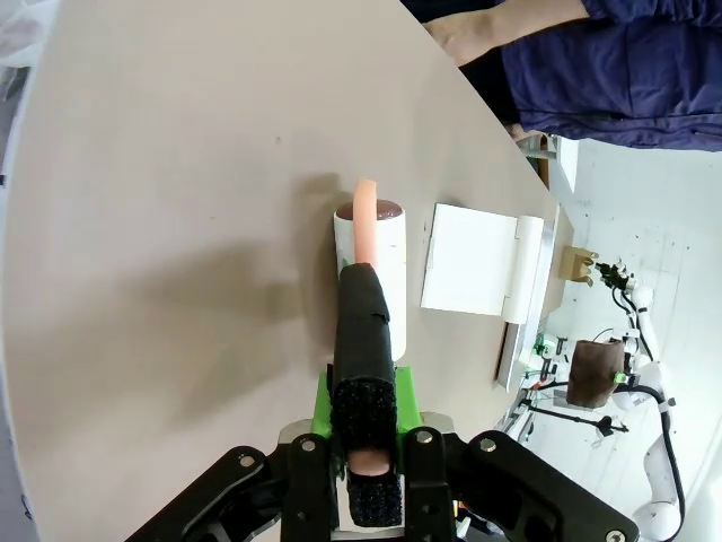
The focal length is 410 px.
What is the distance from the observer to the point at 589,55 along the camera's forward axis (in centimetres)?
46.4

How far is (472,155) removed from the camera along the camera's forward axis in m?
0.446

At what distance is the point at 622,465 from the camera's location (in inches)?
127.78

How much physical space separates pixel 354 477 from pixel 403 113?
0.273 m

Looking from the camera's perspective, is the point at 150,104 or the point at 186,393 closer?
the point at 150,104

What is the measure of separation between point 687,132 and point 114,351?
29.78 inches

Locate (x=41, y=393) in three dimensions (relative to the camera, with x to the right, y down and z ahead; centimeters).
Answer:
(-12.8, 4.0, 11.9)

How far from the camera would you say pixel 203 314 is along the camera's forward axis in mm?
185

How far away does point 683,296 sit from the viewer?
3112mm

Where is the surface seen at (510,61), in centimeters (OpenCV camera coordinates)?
(22.3, -36.3, 54.6)

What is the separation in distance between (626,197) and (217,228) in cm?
437.0

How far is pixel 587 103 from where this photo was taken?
0.532 meters

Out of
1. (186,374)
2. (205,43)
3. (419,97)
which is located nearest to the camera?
(205,43)

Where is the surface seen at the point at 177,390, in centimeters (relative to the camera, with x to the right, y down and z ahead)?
(-9.3, 4.8, 17.9)

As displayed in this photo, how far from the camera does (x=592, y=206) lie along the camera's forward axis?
3.720 metres

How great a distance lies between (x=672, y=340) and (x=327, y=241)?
163.79 inches

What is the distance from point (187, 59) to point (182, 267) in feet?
0.306

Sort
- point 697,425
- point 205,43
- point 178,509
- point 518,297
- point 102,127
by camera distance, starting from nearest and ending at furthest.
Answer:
point 178,509, point 102,127, point 205,43, point 518,297, point 697,425

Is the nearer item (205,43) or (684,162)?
(205,43)

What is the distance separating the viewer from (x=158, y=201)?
15.3 centimetres

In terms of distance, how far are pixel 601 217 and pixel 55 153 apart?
4.397 m

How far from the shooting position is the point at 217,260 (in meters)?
0.186

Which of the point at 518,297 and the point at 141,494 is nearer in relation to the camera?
the point at 141,494
